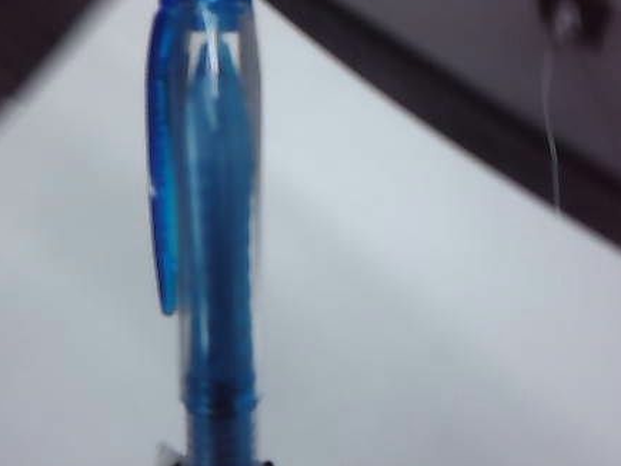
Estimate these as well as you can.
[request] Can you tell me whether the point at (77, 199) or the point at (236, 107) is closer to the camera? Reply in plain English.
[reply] Closer: the point at (236, 107)
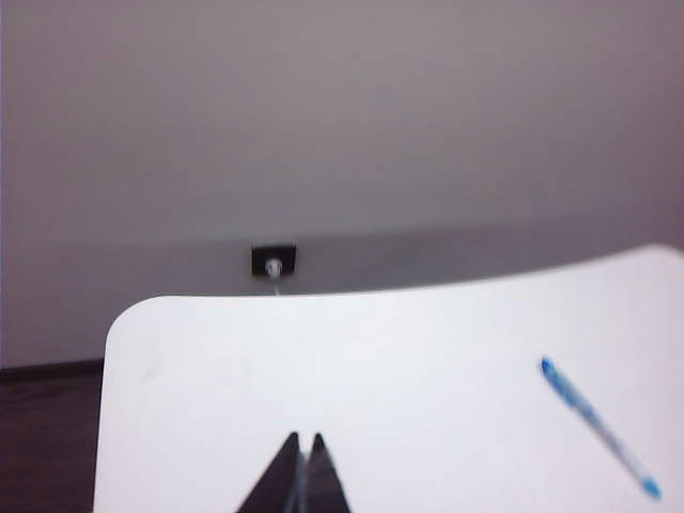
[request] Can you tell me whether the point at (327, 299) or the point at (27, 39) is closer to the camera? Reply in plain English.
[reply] Closer: the point at (327, 299)
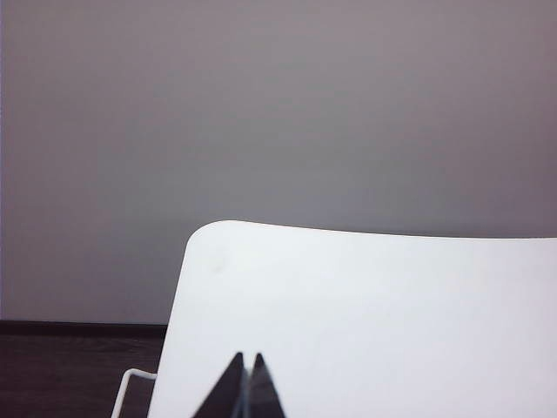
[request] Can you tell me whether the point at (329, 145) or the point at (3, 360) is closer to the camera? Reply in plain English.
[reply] Closer: the point at (329, 145)
